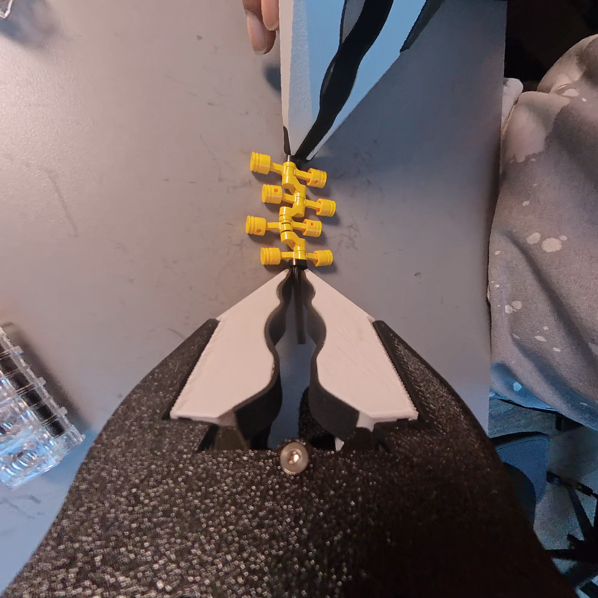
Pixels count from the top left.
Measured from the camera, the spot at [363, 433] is 0.060 metres away.
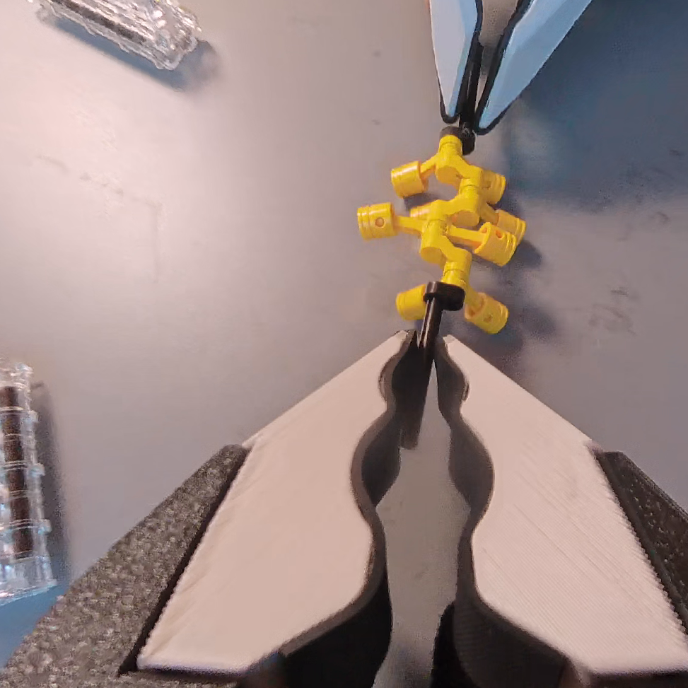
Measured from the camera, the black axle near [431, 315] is 0.153 metres away.
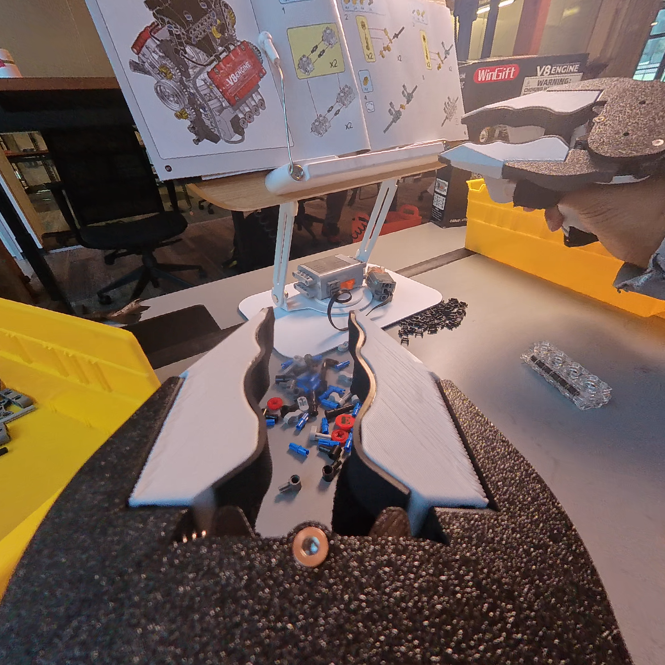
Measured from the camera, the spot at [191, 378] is 0.092 metres away.
